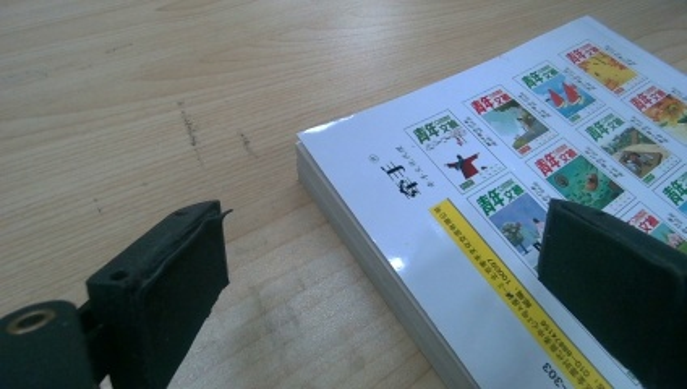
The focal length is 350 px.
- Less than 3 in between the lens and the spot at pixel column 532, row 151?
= no
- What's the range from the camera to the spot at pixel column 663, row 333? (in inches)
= 2.5
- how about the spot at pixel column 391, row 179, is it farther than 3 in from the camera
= yes
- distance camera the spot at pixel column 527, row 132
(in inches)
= 5.7
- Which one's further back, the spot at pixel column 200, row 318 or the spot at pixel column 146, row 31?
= spot at pixel column 146, row 31
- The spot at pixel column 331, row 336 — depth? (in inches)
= 4.7
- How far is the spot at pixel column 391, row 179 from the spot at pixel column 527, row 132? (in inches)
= 2.6
